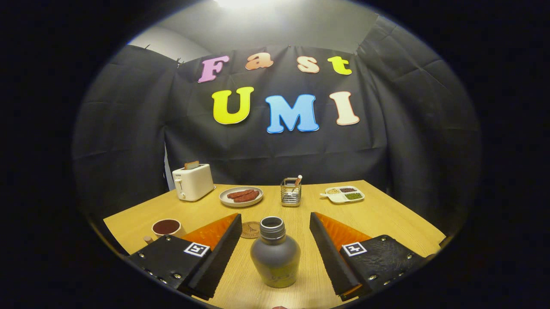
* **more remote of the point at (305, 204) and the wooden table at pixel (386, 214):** the point at (305, 204)
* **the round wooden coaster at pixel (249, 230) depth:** 32.8 centimetres
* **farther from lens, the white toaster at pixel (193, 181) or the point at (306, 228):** the white toaster at pixel (193, 181)
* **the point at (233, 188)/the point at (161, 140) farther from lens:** the point at (161, 140)
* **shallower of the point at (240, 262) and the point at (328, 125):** the point at (240, 262)
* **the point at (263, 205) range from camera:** 48.5 centimetres
